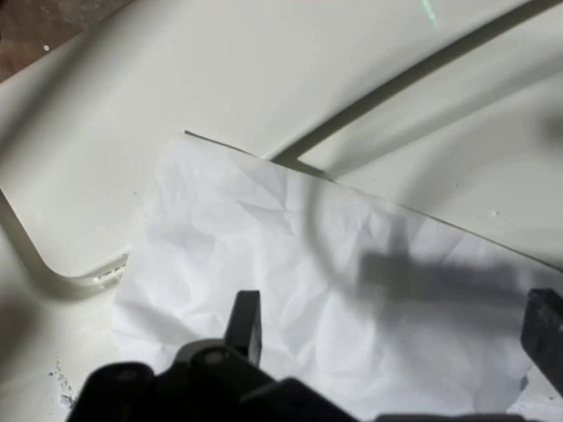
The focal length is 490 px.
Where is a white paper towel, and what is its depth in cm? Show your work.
Position in the image: (394, 293)
Edges: (136, 241), (526, 371)
Size in the image = √((526 − 136)² + (371 − 241)²) = 411 px
Physical size ≈ 20.5 cm
Depth = focal length × physical size / size in the image = 490 × 20.5 / 411 = 24.4 cm
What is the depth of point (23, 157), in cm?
27.7
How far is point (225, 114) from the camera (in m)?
0.242
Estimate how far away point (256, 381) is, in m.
0.101
